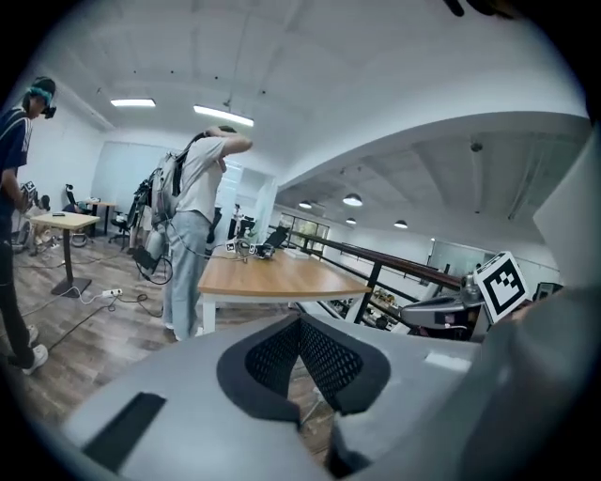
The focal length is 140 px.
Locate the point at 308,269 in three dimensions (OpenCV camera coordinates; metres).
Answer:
(0.069, 0.204, 1.072)

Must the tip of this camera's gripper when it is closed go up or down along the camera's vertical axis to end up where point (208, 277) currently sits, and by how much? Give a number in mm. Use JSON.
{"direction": "down", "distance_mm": 96}

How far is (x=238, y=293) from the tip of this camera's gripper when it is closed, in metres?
0.51

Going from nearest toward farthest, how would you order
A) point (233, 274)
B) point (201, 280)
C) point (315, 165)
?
point (201, 280) → point (233, 274) → point (315, 165)

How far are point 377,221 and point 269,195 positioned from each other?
550.9cm

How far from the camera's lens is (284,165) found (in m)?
3.72

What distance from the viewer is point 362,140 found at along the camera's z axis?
4.564 feet

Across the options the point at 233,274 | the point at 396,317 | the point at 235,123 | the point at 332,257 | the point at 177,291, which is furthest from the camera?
the point at 332,257

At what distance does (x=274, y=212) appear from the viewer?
6.80 meters

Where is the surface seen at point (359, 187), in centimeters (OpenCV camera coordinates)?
(239.8, -221.7, 526.1)

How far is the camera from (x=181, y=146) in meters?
2.64

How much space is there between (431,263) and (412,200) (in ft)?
8.62

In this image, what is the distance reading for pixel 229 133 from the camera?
0.72 metres

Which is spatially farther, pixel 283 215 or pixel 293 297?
pixel 283 215

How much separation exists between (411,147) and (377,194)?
311.4 cm

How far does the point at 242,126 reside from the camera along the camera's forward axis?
114.25 inches

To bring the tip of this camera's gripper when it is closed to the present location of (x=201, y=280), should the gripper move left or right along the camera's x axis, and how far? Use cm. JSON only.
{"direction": "left", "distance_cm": 40.1}

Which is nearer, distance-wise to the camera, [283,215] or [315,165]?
[315,165]

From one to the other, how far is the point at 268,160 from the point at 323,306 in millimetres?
3776

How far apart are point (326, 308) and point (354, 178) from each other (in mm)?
4767

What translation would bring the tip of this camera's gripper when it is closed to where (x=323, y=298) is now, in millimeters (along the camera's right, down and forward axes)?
(123, 251, 631)

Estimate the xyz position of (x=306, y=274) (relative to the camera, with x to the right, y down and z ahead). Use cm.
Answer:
(4.7, 21.3, 92.3)

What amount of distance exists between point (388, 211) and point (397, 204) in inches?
23.01

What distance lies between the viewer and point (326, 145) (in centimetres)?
207.6

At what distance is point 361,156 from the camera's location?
1586 millimetres

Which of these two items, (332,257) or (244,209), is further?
(332,257)

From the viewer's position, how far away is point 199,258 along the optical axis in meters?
0.78
